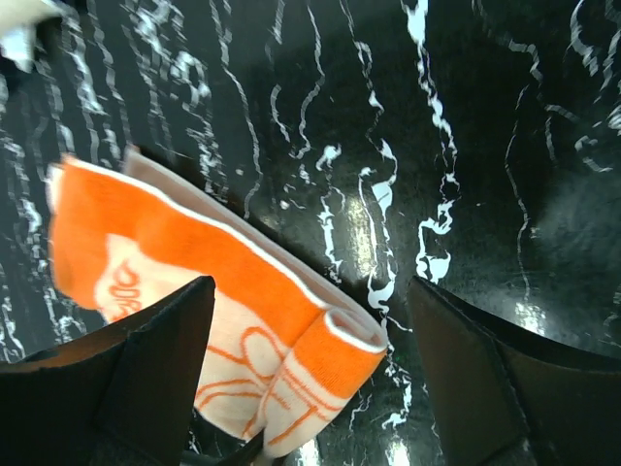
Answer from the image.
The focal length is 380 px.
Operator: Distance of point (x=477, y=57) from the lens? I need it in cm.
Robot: 22.0 centimeters.
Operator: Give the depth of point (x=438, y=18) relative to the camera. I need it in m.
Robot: 0.225 meters.
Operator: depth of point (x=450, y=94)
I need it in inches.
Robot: 9.1 inches.
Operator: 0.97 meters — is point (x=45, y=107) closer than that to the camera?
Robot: Yes.
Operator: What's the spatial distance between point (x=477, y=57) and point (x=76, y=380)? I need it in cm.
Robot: 24.4 centimeters.
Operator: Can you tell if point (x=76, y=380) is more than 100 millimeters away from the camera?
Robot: No.
